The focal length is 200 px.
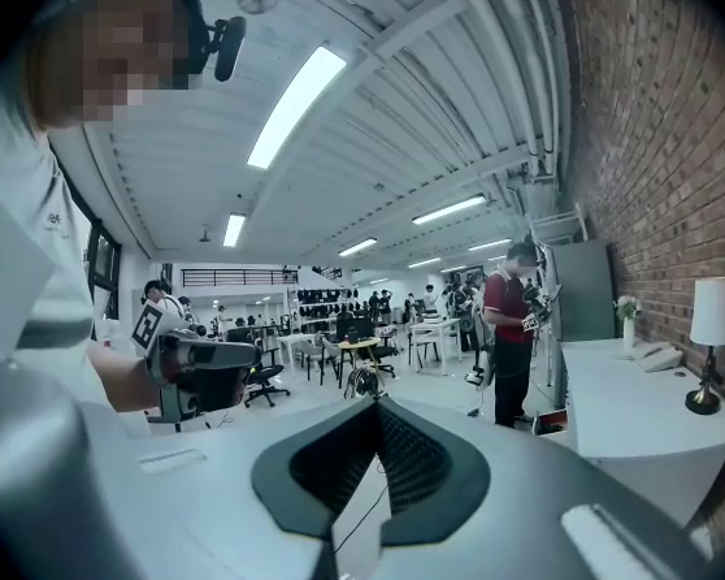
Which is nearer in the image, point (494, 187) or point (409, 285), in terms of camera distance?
point (494, 187)

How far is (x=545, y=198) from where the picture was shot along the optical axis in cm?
221.1

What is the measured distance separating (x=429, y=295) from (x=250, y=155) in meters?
3.610

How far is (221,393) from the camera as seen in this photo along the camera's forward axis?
21.4 cm

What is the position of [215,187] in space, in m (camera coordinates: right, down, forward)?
(-1.944, -1.346, 2.142)

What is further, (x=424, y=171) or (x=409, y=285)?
(x=409, y=285)

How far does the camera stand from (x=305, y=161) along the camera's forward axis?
6.826 feet

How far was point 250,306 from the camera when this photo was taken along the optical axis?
4119 millimetres

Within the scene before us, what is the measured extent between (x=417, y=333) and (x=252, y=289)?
3589mm

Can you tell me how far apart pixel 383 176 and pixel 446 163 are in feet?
2.803

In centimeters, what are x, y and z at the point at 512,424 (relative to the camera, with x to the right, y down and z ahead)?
(112.3, 101.6, 104.6)

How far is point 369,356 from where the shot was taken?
112.05 inches

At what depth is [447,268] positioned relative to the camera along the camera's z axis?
426.7 centimetres

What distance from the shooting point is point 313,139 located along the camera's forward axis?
1.761 meters

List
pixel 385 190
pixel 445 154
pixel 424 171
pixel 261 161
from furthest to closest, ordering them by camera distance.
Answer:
pixel 385 190 > pixel 424 171 > pixel 445 154 > pixel 261 161

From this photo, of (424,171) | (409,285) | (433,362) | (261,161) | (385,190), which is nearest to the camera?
(261,161)

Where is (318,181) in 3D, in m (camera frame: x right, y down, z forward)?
(-0.606, -1.475, 2.503)

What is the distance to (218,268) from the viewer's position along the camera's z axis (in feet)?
13.264

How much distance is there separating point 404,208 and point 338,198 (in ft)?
3.540

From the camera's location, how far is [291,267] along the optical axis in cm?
436.2

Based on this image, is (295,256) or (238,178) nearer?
(238,178)

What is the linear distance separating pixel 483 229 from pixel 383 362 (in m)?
3.638

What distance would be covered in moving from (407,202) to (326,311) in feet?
8.897
